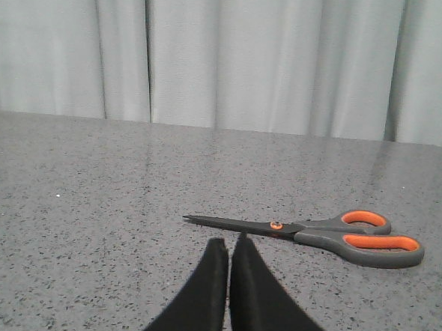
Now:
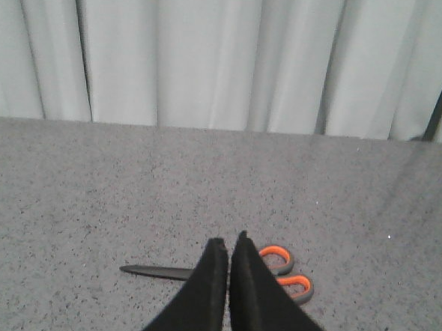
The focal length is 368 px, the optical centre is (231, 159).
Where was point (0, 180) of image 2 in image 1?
[59, 152]
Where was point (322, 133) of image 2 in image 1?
[393, 140]
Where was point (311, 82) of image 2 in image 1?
[378, 80]
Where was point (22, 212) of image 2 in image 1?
[79, 173]
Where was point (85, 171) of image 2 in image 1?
[144, 151]
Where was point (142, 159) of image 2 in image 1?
[202, 147]
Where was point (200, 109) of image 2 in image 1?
[259, 112]
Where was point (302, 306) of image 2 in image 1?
[412, 268]
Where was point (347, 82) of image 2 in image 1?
[419, 80]
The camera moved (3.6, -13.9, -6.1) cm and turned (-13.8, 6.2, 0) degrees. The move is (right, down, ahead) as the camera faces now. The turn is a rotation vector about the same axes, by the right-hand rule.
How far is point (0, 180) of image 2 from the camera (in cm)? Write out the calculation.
Match in image 1: (59, 152)
Lens distortion: small
Corrected for the turn = (59, 152) rotated by (13.8, -6.2, 0) degrees = (0, 58)
Disparity in y = 58 - 180 = -122 px
Pixels from centre = 58 - 159 = -101 px
Depth = (focal length · move down - pixels from centre · move ahead) / disparity = (368 · (-13.9) - (-101) · (-6.1)) / (-122) = (-5115.2 - 616.1) / (-122) = -5731.3 / (-122) = 47.0 cm
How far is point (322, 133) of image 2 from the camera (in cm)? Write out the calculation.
Match in image 1: (393, 140)
Lens distortion: small
Corrected for the turn = (393, 140) rotated by (13.8, -6.2, 0) degrees = (353, 51)
Disparity in y = 51 - 133 = -82 px
Pixels from centre = 51 - 159 = -108 px
Depth = (focal length · move down - pixels from centre · move ahead) / disparity = (368 · (-13.9) - (-108) · (-6.1)) / (-82) = (-5115.2 - 658.8) / (-82) = -5774 / (-82) = 70.4 cm
